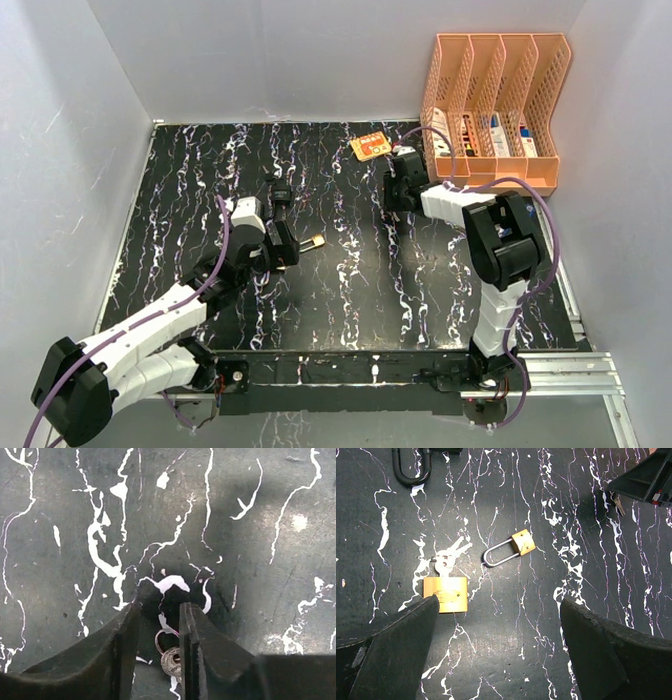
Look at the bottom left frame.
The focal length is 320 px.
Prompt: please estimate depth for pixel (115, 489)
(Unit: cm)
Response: 14.9 cm

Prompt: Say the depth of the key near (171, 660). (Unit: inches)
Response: 6.2 in

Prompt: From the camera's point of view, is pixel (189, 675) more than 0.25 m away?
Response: No

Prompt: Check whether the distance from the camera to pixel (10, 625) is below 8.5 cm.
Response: No

